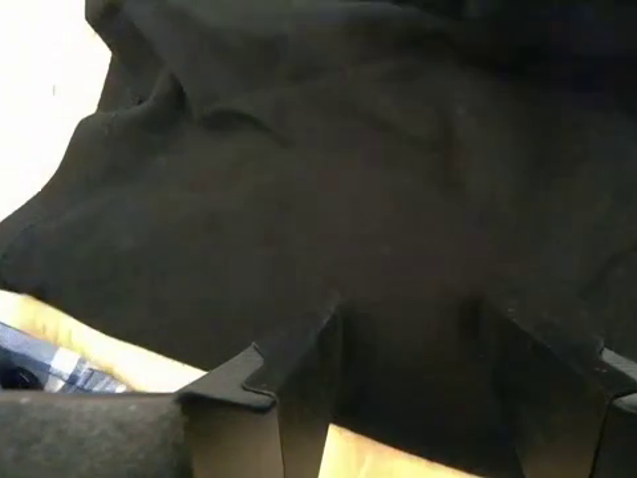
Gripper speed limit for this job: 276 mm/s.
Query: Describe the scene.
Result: A large piece of black fabric fills most of the view, lying on a light, wood-toned surface. Two dark gripper jaws reach in from the bottom, and a bit of blue and white plaid fabric shows at the lower left. The upper left corner is bright white.
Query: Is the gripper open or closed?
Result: The gripper is open, with a gap between its two jaws.
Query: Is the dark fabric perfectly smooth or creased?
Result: Creased in places
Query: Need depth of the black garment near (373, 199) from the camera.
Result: 117 millimeters
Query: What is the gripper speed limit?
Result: The gripper speed limit is 276 mm/s.
